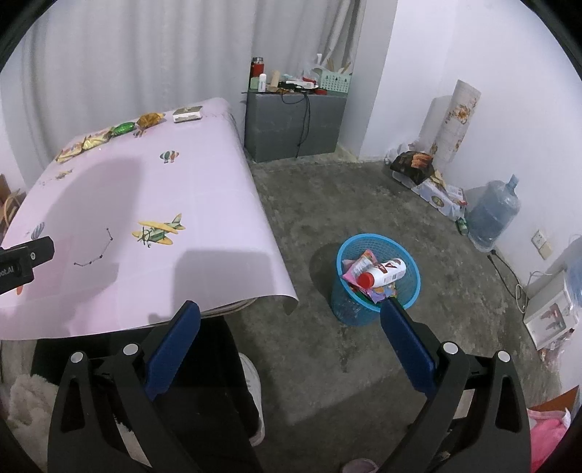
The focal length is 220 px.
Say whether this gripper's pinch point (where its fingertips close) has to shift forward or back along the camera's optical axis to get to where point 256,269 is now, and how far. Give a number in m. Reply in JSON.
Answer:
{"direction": "forward", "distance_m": 0.089}

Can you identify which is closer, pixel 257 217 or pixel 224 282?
pixel 224 282

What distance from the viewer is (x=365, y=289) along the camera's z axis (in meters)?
0.51

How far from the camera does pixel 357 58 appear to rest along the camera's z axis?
3.280ft

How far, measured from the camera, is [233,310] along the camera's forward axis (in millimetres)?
193

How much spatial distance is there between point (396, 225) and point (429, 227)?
0.730ft

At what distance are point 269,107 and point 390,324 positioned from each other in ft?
3.77

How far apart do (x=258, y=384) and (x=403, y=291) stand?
18.61 inches

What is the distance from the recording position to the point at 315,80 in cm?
108.0

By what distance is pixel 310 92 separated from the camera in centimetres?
104.1

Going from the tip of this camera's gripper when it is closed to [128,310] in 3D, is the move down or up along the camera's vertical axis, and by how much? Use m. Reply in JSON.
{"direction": "down", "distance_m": 0.030}

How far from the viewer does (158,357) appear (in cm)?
6.3

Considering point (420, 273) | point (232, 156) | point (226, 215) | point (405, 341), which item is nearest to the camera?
point (405, 341)

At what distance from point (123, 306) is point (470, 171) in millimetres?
1672

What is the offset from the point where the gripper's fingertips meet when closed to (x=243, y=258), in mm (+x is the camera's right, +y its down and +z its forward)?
(-47, -18, 95)

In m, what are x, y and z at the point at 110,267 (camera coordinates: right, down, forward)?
(-0.201, 0.030, 0.192)

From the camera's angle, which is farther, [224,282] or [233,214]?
[233,214]

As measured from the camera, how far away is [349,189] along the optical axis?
1.15 meters

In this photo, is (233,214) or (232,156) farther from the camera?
(232,156)

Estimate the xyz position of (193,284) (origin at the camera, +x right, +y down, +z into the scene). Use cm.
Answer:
(-9.1, 4.1, 19.7)

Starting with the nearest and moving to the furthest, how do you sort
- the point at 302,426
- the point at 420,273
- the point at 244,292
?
1. the point at 244,292
2. the point at 302,426
3. the point at 420,273

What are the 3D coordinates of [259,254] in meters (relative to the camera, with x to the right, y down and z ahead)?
(-0.031, 0.014, 0.232)

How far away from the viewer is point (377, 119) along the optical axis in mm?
1174

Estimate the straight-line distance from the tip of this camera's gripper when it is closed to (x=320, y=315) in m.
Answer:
0.60

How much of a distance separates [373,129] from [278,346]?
1315 millimetres

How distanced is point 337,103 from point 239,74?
577 mm

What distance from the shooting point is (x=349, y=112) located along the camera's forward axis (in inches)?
49.29
